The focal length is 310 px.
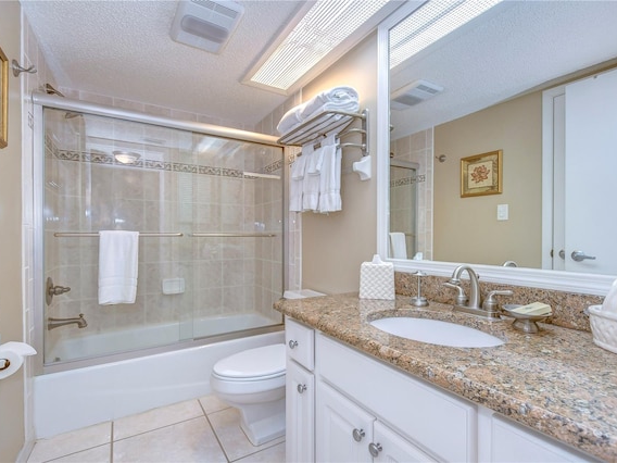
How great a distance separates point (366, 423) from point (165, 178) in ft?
7.38

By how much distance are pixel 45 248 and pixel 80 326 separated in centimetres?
68

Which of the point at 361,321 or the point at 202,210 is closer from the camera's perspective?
the point at 361,321

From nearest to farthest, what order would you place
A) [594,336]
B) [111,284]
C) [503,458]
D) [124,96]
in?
1. [503,458]
2. [594,336]
3. [111,284]
4. [124,96]

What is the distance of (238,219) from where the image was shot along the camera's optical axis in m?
2.70

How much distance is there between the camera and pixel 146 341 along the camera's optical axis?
219 cm

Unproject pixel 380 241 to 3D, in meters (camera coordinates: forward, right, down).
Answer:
(1.55, 0.37, 0.05)

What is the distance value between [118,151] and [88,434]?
178cm

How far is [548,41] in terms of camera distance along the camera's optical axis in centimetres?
96

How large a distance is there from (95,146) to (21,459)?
5.95ft

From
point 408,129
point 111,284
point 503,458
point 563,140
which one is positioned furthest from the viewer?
point 111,284

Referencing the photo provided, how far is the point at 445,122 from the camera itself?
4.20 feet

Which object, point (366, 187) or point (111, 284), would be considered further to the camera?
point (111, 284)

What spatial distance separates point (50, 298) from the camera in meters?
1.80

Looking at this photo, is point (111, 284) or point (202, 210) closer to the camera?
point (111, 284)

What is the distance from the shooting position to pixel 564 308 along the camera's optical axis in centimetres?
89

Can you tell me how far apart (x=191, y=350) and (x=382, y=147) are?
1.72m

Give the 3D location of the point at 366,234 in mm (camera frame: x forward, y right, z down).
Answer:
(1635, 312, 15)

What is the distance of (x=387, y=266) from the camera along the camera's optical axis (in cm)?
134

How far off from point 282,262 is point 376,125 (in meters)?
1.34

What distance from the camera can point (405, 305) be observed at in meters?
1.20

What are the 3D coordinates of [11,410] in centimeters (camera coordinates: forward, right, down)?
(132, -126, 76)

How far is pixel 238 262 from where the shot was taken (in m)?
2.76
